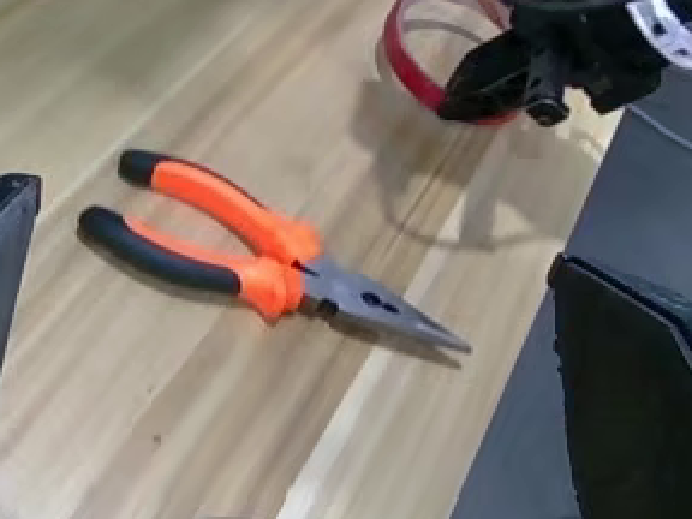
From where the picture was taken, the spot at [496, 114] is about 46.1 centimeters away.
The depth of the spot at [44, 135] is 39.3 centimeters.
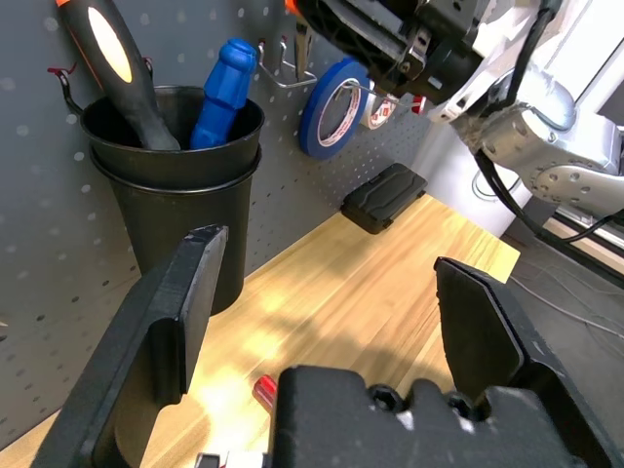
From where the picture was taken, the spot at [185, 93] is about 21.7 centimeters away.
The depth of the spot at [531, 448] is 5.8 centimeters.
